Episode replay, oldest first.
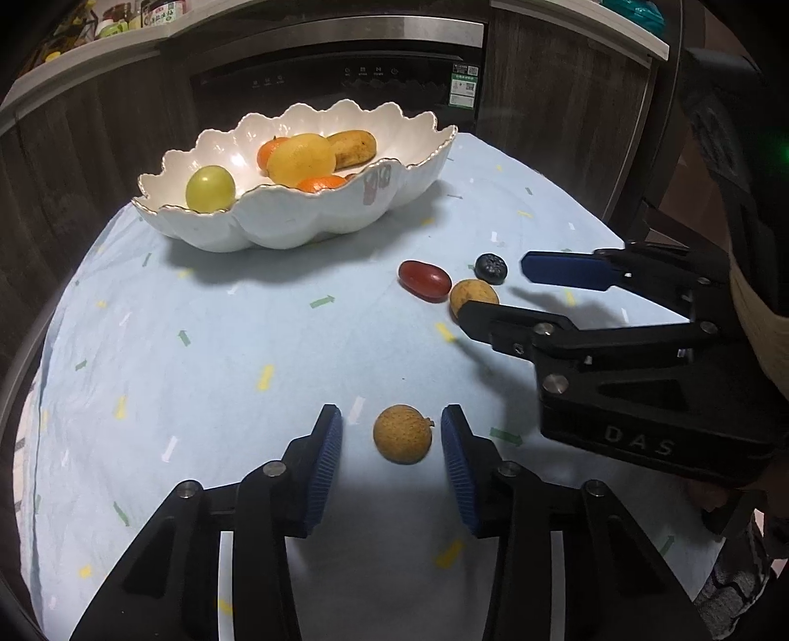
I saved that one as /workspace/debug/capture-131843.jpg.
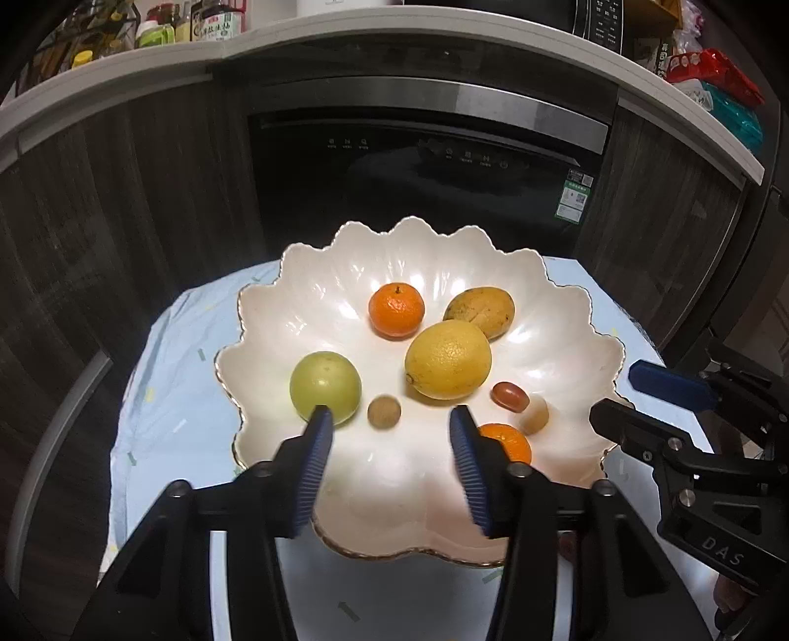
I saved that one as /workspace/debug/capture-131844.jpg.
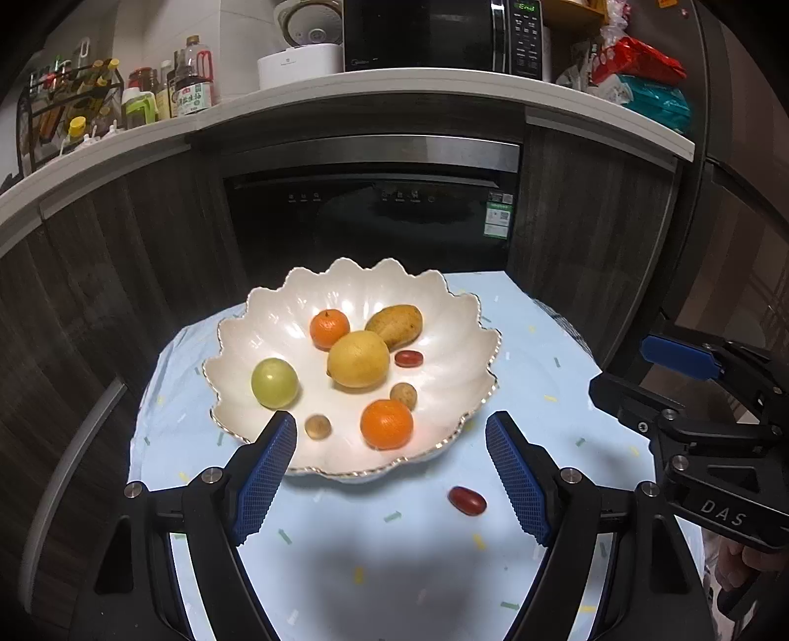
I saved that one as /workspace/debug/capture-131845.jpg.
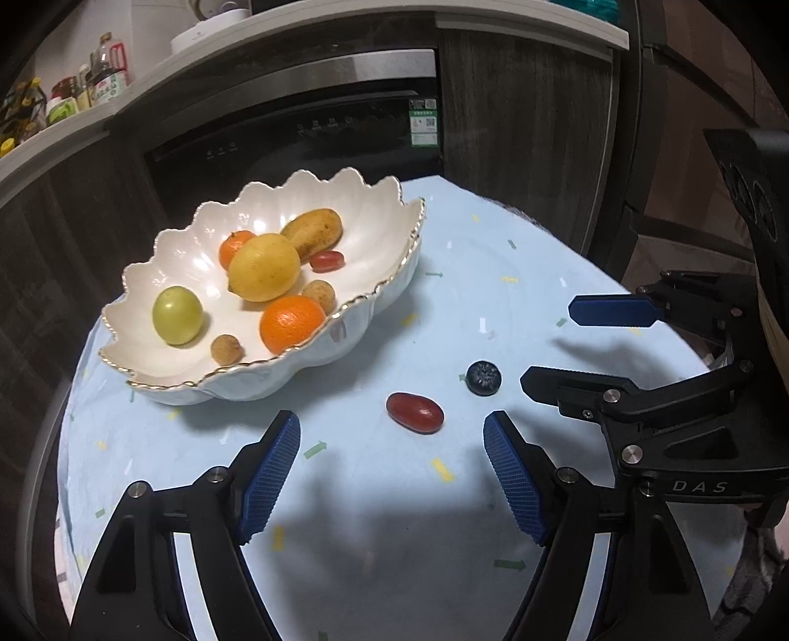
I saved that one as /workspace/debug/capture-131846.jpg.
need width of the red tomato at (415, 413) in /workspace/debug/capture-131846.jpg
0.020 metres
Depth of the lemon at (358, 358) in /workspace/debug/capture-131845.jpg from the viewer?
0.278 metres
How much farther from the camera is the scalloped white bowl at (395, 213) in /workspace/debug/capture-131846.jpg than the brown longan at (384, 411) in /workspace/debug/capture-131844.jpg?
0.055 metres
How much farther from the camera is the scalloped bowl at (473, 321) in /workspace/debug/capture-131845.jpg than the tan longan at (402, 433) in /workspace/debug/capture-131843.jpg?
0.204 metres
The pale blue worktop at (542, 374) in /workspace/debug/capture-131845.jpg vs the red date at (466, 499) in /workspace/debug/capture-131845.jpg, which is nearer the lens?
the red date
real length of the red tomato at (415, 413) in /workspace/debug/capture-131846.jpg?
0.034 metres
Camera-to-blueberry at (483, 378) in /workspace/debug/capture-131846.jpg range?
0.173 metres
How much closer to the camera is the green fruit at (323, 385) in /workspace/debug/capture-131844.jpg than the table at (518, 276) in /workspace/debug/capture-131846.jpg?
0.070 metres
